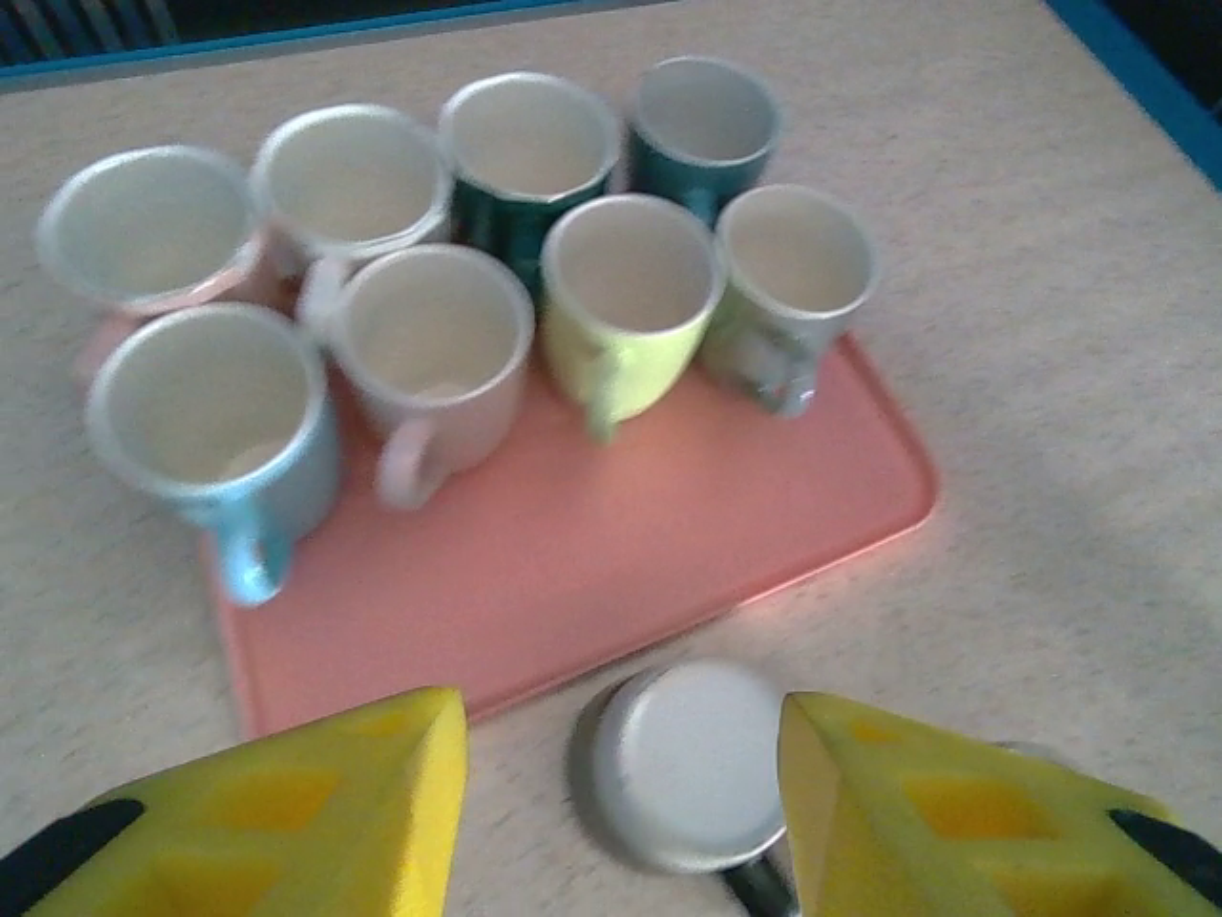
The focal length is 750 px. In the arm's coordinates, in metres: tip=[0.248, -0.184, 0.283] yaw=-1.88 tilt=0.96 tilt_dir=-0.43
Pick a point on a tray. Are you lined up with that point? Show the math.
Tray: at (575, 553)
Spot straight below the gripper: (527, 806)
Offset right in the image ≈ 0.019 m
Offset up in the image ≈ 0.119 m
Image right, in the arm's axes = (cos(yaw), sin(yaw)) = (cos(-1.88), sin(-1.88)) = (-0.304, -0.953)
Image up, in the arm's axes = (-sin(yaw), cos(yaw)) = (0.953, -0.304)
Move = offset right × image right + offset up × image up = 0.019 × (-0.304, -0.953) + 0.119 × (0.953, -0.304) = (0.108, -0.054) m
New position = tip + move = (0.248, -0.184) + (0.108, -0.054) = (0.356, -0.238) m
Distance to move = √(0.108² + (-0.054)²) = 0.121 m
Lined up (within 0.02 m)? 0.121 ≥ 0.02, so no
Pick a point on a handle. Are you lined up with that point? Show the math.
Handle: at (413, 476)
Spot straight below the gripper: (527, 806)
Offset right in the image ≈ -0.057 m
Offset up in the image ≈ 0.118 m
Image right, in the arm's axes = (cos(yaw), sin(yaw)) = (cos(-1.88), sin(-1.88)) = (-0.304, -0.953)
Image up, in the arm's axes = (-sin(yaw), cos(yaw)) = (0.953, -0.304)
Move = offset right × image right + offset up × image up = -0.057 × (-0.304, -0.953) + 0.118 × (0.953, -0.304) = (0.130, 0.018) m
New position = tip + move = (0.248, -0.184) + (0.130, 0.018) = (0.378, -0.166) m
Distance to move = √(0.130² + 0.018²) = 0.131 m
Lined up (within 0.02 m)? 0.131 ≥ 0.02, so no
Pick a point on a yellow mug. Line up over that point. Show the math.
Yellow mug: at (634, 276)
Spot straight below the gripper: (527, 806)
Offset right in the image ≈ 0.036 m
Offset up in the image ≈ 0.236 m
Image right, in the arm's axes = (cos(yaw), sin(yaw)) = (cos(-1.88), sin(-1.88)) = (-0.304, -0.953)
Image up, in the arm's axes = (-sin(yaw), cos(yaw)) = (0.953, -0.304)
Move = offset right × image right + offset up × image up = 0.036 × (-0.304, -0.953) + 0.236 × (0.953, -0.304) = (0.214, -0.106) m
New position = tip + move = (0.248, -0.184) + (0.214, -0.106) = (0.462, -0.290) m
Distance to move = √(0.214² + (-0.106)²) = 0.239 m
Already lined up (within 0.02 m)? 0.239 ≥ 0.02, so no
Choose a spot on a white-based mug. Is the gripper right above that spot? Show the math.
White-based mug: at (430, 329)
Spot straight below the gripper: (527, 806)
Offset right in the image ≈ -0.059 m
Offset up in the image ≈ 0.197 m
Image right, in the arm's axes = (cos(yaw), sin(yaw)) = (cos(-1.88), sin(-1.88)) = (-0.304, -0.953)
Image up, in the arm's axes = (-sin(yaw), cos(yaw)) = (0.953, -0.304)
Move = offset right × image right + offset up × image up = -0.059 × (-0.304, -0.953) + 0.197 × (0.953, -0.304) = (0.206, -0.004) m
New position = tip + move = (0.248, -0.184) + (0.206, -0.004) = (0.454, -0.188) m
Distance to move = √(0.206² + (-0.004)²) = 0.206 m
Lined up (within 0.02 m)? 0.206 ≥ 0.02, so no
